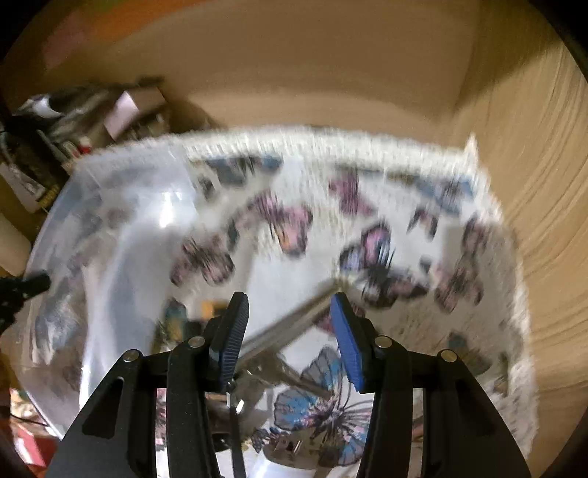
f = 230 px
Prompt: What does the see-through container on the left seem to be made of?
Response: It seems to be made of clear or translucent plastic.

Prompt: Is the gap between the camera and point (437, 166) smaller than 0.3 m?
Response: yes

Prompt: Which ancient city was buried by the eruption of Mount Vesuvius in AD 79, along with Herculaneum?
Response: Pompeii

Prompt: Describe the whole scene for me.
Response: Two black gripper fingers reach in from the bottom over a pale surface decorated with butterflies and edged with a rough white border. A long greyish object and some smaller items lie near the fingers, and a translucent container stands on the left. Wood-toned surfaces and some clutter fill the background.

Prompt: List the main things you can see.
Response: Black gripper fingers, butterfly-patterned surface, translucent container, long greyish object, assorted small items

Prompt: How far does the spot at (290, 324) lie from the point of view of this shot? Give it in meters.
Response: 0.160

